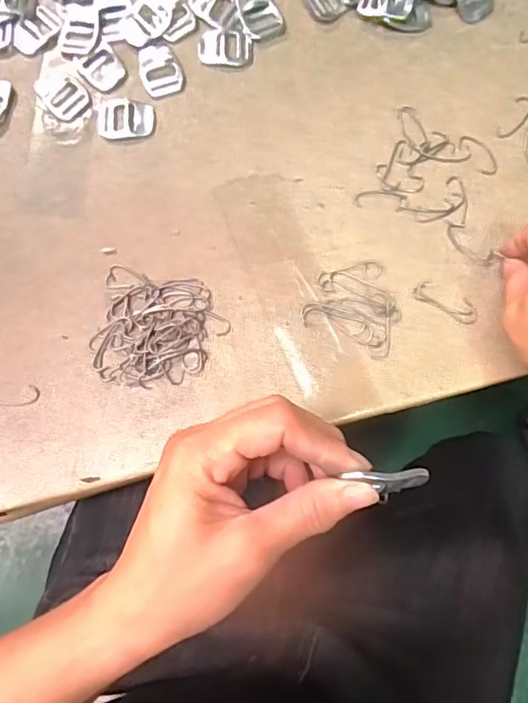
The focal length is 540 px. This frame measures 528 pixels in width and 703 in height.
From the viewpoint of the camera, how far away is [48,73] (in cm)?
39.3

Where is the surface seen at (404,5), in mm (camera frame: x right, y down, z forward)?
(101, -249, 391)

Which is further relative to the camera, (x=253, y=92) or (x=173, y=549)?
(x=253, y=92)

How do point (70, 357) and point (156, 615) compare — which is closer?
point (156, 615)

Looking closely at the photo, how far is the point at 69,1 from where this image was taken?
40.3cm

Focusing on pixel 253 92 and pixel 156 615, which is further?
pixel 253 92

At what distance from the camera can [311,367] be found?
1.158 feet

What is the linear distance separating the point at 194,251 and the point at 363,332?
127 millimetres

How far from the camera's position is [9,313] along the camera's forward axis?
36.2cm

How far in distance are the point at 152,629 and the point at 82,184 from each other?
294 mm

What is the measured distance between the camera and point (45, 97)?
39.0cm

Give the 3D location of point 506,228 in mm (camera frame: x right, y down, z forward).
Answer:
(165, -84, 369)

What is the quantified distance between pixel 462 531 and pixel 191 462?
35.5 cm

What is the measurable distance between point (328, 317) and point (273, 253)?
0.190 ft

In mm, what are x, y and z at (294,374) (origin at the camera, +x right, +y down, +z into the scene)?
(20, 15, 352)

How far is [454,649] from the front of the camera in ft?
1.302

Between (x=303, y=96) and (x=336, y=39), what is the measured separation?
0.053 m

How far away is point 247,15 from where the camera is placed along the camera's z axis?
39.9 cm

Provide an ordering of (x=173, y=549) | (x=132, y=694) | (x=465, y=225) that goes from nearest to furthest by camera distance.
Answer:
(x=173, y=549) → (x=132, y=694) → (x=465, y=225)

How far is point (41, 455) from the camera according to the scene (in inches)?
13.66

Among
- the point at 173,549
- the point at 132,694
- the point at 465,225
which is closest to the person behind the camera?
the point at 173,549

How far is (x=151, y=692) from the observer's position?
1.059ft

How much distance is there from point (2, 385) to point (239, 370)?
0.509 ft
